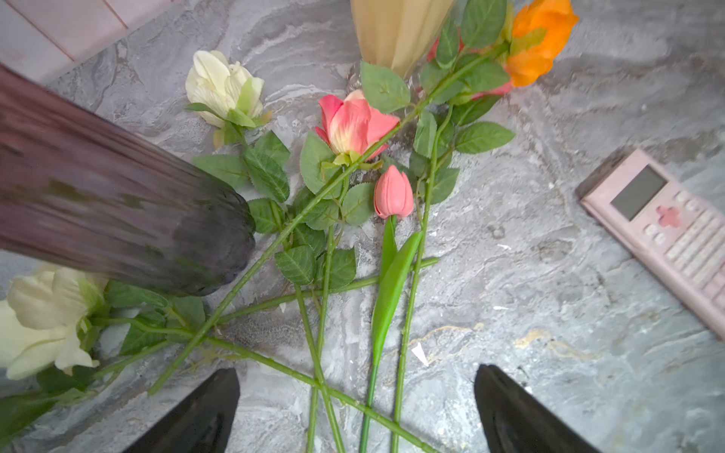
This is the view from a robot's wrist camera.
Q1. After the wrist spins the camera 180 degrees about its viewing axis, where does the orange rose located at (549, 14) appear, left or right?
A. left
B. right
A1. A.

Q2. Is the strip of image to the left of the orange rose located at (549, 14) wider than the strip to its right?
A. no
B. yes
A2. B.

